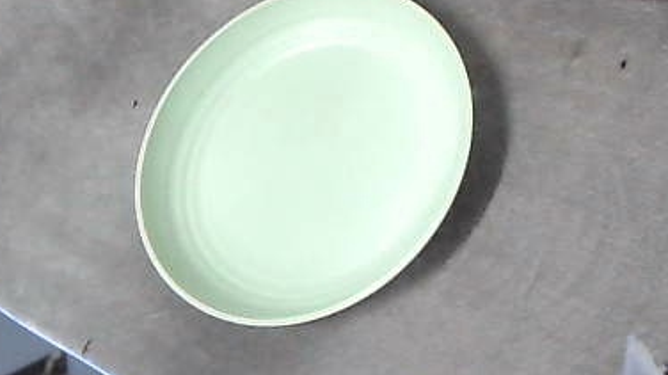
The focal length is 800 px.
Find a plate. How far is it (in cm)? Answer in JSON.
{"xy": [304, 146], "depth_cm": 44.6}
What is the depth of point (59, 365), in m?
0.12
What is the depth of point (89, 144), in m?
0.52
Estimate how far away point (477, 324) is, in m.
0.38
